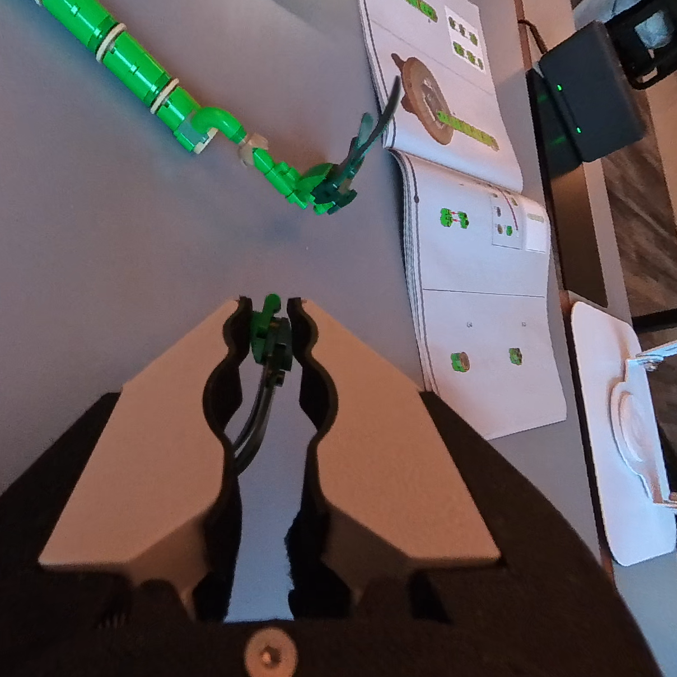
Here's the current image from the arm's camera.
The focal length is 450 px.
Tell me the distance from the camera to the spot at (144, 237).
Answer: About 6.8 inches
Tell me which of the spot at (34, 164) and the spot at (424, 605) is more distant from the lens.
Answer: The spot at (34, 164)
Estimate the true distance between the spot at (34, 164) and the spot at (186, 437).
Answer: About 5.2 inches
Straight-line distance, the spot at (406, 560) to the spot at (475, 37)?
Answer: About 19.3 inches
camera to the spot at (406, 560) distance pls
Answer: About 2.6 inches
